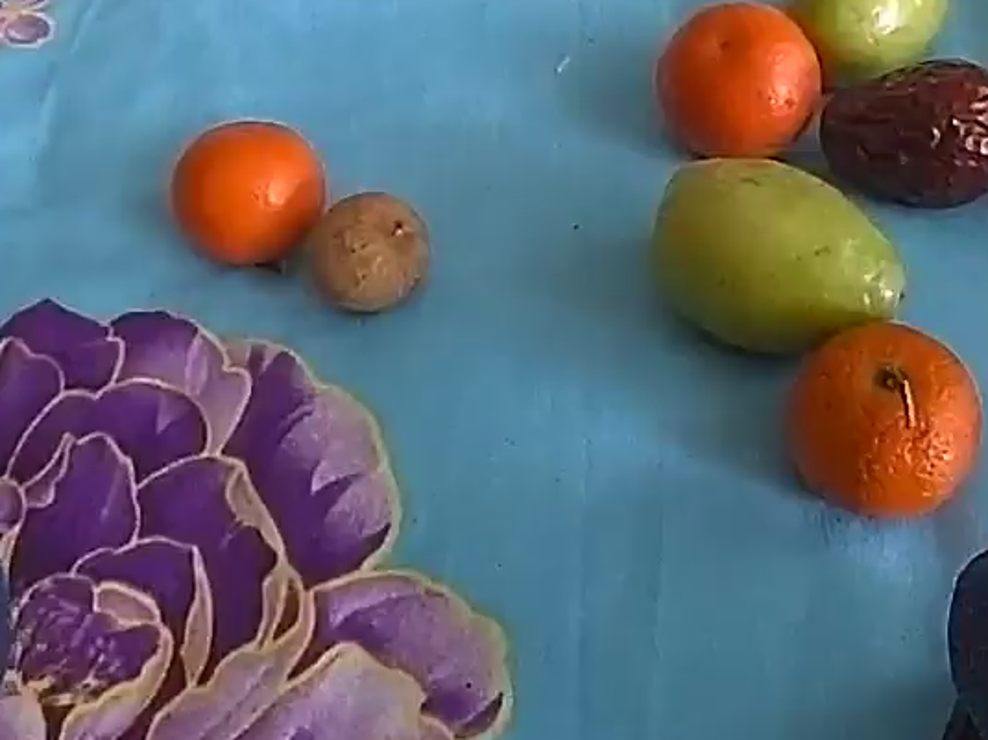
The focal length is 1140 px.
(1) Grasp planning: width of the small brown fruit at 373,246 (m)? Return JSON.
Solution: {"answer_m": 0.03}
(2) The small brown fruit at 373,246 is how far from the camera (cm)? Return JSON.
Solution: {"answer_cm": 24}
